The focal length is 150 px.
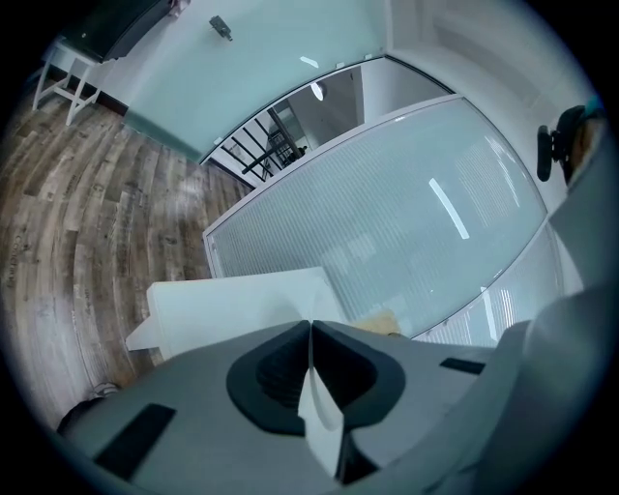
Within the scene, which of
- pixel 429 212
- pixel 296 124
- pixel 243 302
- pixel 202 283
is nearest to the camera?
pixel 202 283

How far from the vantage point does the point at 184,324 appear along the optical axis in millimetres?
89

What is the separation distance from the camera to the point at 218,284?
0.458 ft

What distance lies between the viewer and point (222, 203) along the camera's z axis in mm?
1379

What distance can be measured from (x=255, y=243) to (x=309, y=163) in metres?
0.556

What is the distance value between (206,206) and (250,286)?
1.323m

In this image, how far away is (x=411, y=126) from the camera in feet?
2.006

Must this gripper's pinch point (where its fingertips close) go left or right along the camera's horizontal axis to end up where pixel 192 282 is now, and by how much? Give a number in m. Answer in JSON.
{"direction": "left", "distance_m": 0.116}

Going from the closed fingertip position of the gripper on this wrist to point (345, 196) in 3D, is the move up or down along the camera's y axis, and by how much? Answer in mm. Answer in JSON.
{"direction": "up", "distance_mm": 287}

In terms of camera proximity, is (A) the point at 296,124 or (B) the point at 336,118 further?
(A) the point at 296,124

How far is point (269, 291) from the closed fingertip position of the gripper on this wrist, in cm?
13.1

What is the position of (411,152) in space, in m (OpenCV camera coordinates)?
(0.556, -0.490, 0.608)

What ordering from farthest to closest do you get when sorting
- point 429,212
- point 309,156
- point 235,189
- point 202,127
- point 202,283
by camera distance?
1. point 235,189
2. point 202,127
3. point 309,156
4. point 429,212
5. point 202,283

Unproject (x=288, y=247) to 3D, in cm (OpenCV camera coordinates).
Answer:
(-10.0, 2.4, 75.7)

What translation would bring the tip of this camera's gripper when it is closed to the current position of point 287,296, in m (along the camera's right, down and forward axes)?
(-0.045, 0.046, 0.151)

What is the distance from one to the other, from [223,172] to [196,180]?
1.980 ft

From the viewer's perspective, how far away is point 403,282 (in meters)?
0.571

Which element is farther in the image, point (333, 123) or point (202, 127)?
point (333, 123)

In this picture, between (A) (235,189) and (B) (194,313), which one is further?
(A) (235,189)

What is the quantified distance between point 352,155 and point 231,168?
1739mm

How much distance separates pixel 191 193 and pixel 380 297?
1536 millimetres

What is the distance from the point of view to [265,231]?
81.4cm

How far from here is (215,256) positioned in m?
0.924

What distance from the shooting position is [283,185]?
0.813 meters

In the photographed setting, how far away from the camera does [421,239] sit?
0.565 metres

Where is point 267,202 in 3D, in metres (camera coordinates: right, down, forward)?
(-0.240, -0.244, 0.834)

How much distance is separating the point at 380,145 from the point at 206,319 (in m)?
0.959
